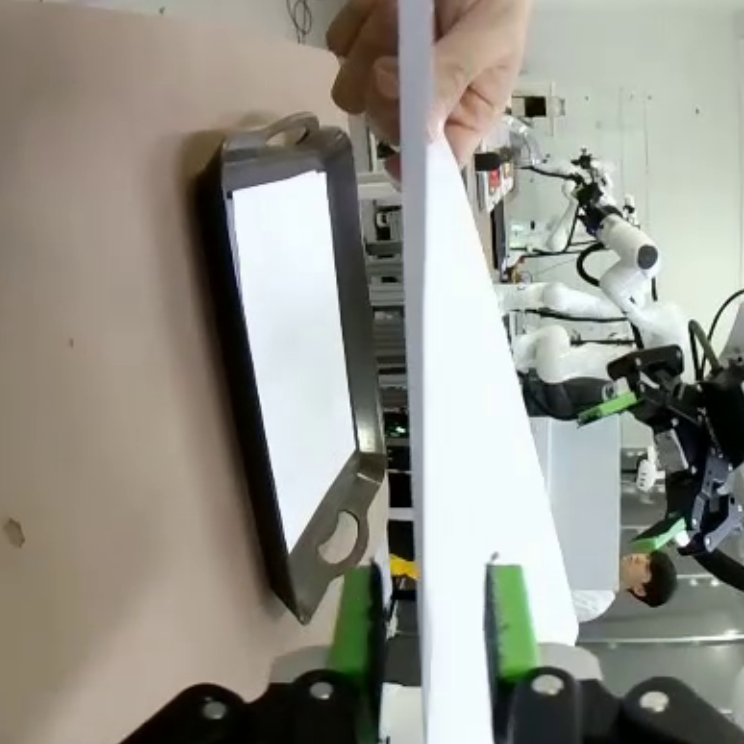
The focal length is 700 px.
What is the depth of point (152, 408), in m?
0.394
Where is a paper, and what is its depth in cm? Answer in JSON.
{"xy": [281, 220], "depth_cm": 55.7}
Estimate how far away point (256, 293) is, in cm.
51.8
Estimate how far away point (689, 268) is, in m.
4.857
